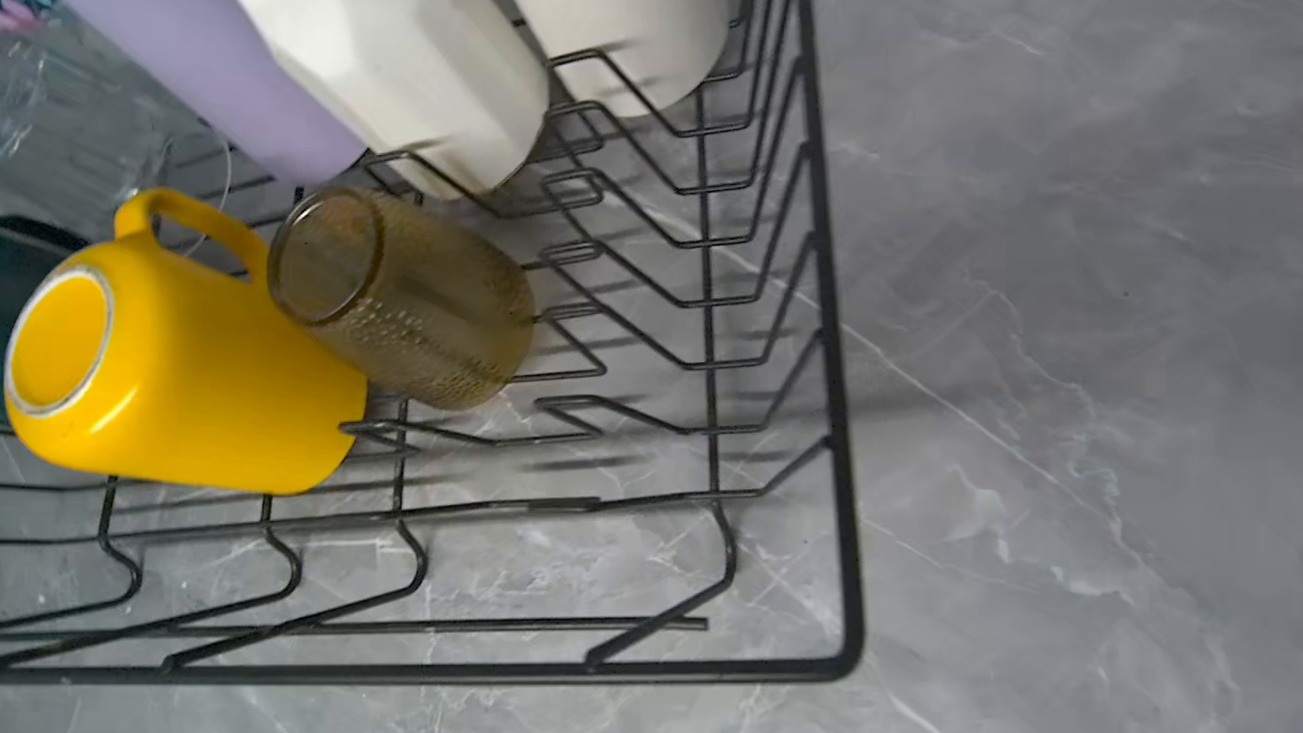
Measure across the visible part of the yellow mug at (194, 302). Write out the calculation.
Actual span: about 11.8 cm
Endpoints: (171, 482), (208, 205)
Apparent span = sqrt((208 - 171)^2 + (482 - 205)^2) = 279 px
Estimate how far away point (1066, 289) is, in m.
0.261
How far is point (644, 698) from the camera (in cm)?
27.4
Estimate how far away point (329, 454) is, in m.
0.299
